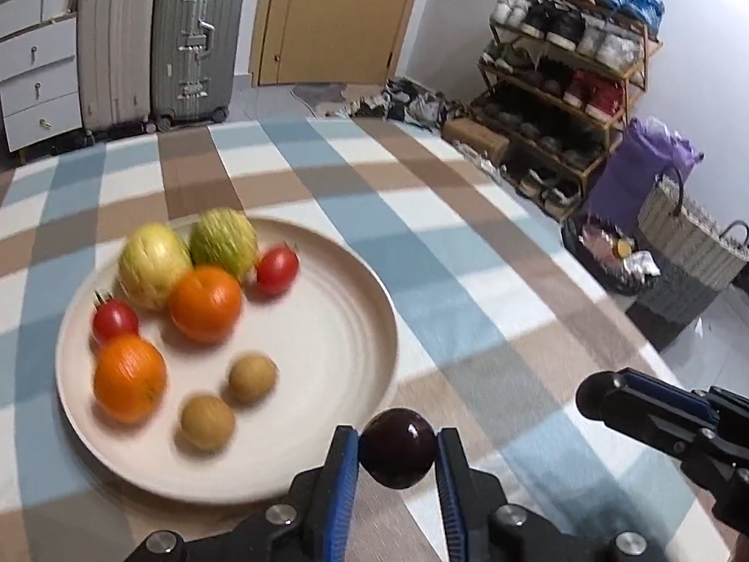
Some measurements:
Depth comparison of the table stand suitcases and the shoe rack: the farther is the shoe rack.
The width of the dark purple plum is 0.025 meters.
Between the woven basket and the dark purple plum, the one closer to the camera is the dark purple plum.
The real-world distance between the dark purple plum near (x=398, y=457) and the beige plate near (x=336, y=344) is approximately 0.129 meters.
